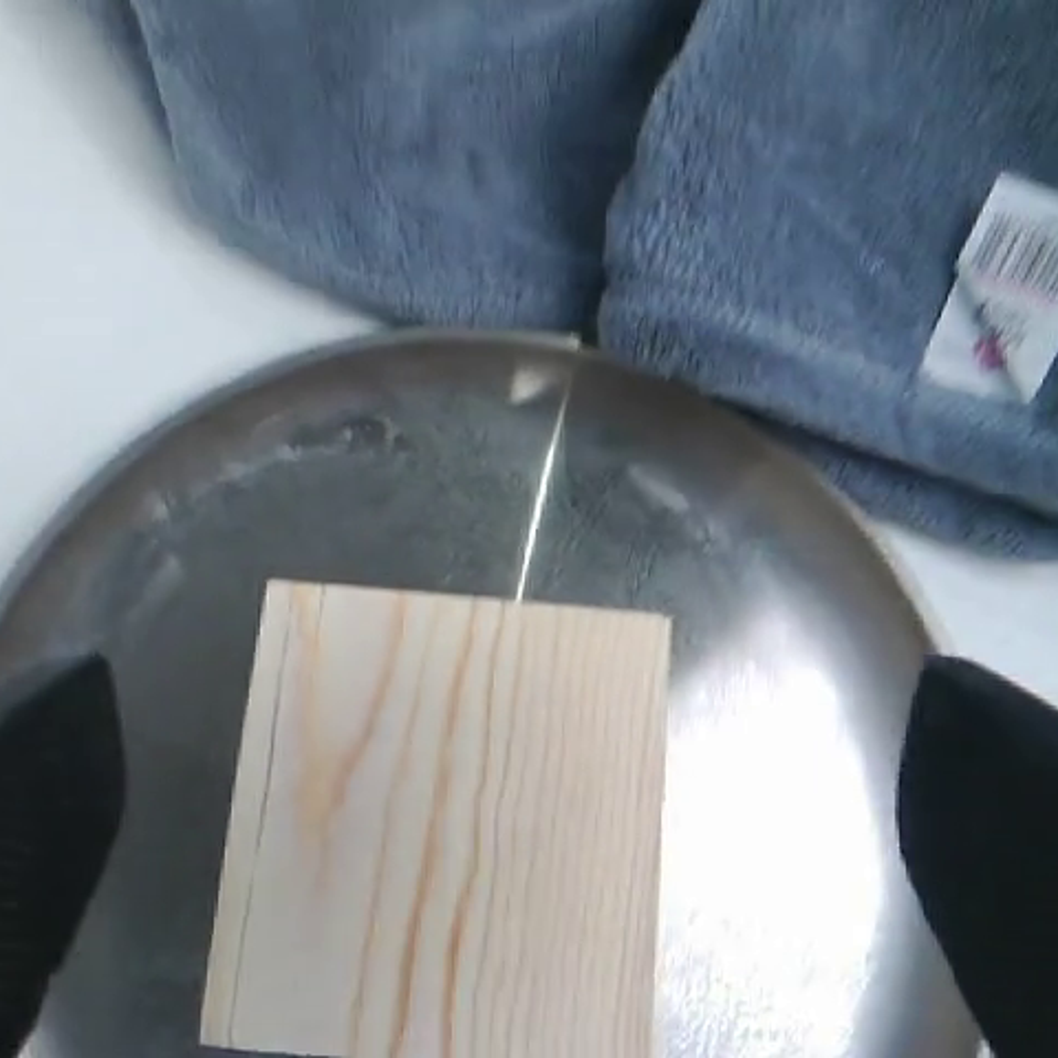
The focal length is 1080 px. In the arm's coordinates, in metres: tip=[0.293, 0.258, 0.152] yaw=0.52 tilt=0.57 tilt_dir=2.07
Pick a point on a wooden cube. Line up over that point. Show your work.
Wooden cube: pixel (446, 816)
Going straight down, the gripper lands at: (492, 764)
Offset right in the image ~ -0.009 m
Offset up in the image ~ -0.009 m
Image right, in the arm's axes = (cos(yaw), sin(yaw)) = (cos(0.52), sin(0.52)) = (0.868, 0.497)
Image up, in the arm's axes = (-sin(yaw), cos(yaw)) = (-0.497, 0.868)
Move = offset right * image right + offset up * image up = -0.009 * (0.868, 0.497) + (-0.009) * (-0.497, 0.868) = (-0.003, -0.012) m
Goal = tip + move = (0.293, 0.258) + (-0.003, -0.012) = (0.290, 0.246) m
Distance to move = sqrt((-0.003)**2 + (-0.012)**2) = 0.012 m
Lined up already (within 0.02 m)? 0.012 < 0.02, so yes
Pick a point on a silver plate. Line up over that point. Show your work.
Silver plate: pixel (325, 474)
Going straight down, the gripper lands at: (492, 764)
Offset right in the image ~ -0.043 m
Offset up in the image ~ 0.071 m
Image right, in the arm's axes = (cos(yaw), sin(yaw)) = (cos(0.52), sin(0.52)) = (0.868, 0.497)
Image up, in the arm's axes = (-sin(yaw), cos(yaw)) = (-0.497, 0.868)
Move = offset right * image right + offset up * image up = -0.043 * (0.868, 0.497) + 0.071 * (-0.497, 0.868) = (-0.073, 0.040) m
Goal = tip + move = (0.293, 0.258) + (-0.073, 0.040) = (0.220, 0.298) m
Distance to move = sqrt((-0.073)**2 + 0.040**2) = 0.083 m
Lined up already (within 0.02 m)? 0.083 >= 0.02, so no
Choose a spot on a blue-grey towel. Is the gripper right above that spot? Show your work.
Blue-grey towel: pixel (787, 265)
Going straight down, the gripper lands at: (492, 764)
Offset right in the image ~ 0.068 m
Offset up in the image ~ 0.112 m
Image right, in the arm's axes = (cos(yaw), sin(yaw)) = (cos(0.52), sin(0.52)) = (0.868, 0.497)
Image up, in the arm's axes = (-sin(yaw), cos(yaw)) = (-0.497, 0.868)
Move = offset right * image right + offset up * image up = 0.068 * (0.868, 0.497) + 0.112 * (-0.497, 0.868) = (0.003, 0.131) m
Goal = tip + move = (0.293, 0.258) + (0.003, 0.131) = (0.296, 0.389) m
Distance to move = sqrt(0.003**2 + 0.131**2) = 0.131 m
Lined up (within 0.02 m)? 0.131 >= 0.02, so no
